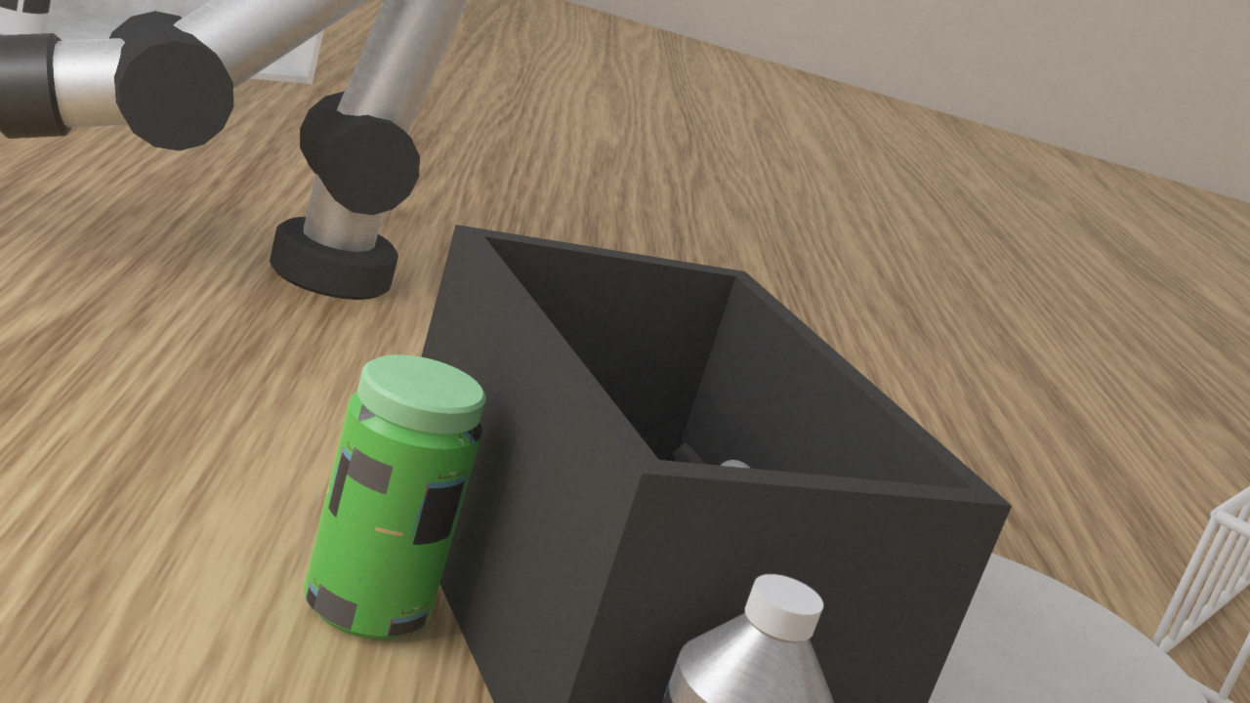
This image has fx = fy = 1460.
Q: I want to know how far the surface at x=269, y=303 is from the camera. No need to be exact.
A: 1124mm
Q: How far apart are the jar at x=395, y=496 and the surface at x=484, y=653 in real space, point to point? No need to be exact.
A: 98mm
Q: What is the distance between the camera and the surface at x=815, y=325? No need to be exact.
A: 1488mm
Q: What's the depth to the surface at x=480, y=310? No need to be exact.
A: 807mm
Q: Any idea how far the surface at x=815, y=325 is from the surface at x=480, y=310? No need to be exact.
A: 734mm
